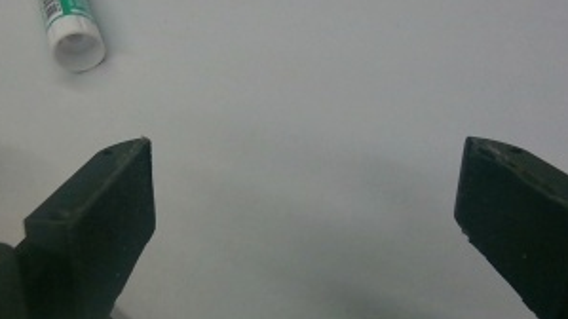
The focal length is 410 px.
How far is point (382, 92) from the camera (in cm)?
17.8
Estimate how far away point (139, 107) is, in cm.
19.5
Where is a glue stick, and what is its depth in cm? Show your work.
Location: (67, 4)
Endpoints: (43, 14), (86, 0)
Apparent span = sqrt((86 - 43)**2 + (14 - 0)**2) = 45 px
True span ~ 2.3 cm
Depth = focal length * true span / apparent span = 410 * 2.3 / 45 = 21.0 cm
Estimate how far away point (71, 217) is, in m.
0.065
